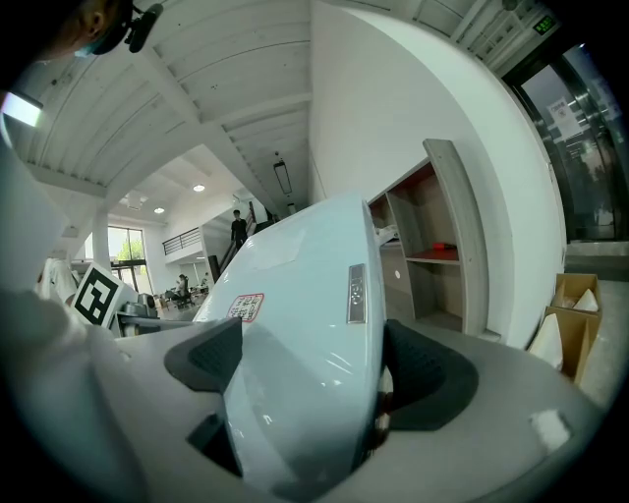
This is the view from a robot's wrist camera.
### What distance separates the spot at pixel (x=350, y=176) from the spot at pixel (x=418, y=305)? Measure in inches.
41in

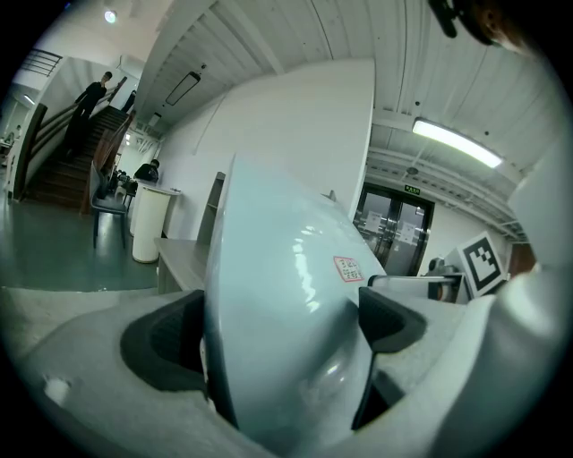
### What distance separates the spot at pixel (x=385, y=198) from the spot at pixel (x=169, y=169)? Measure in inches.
183in

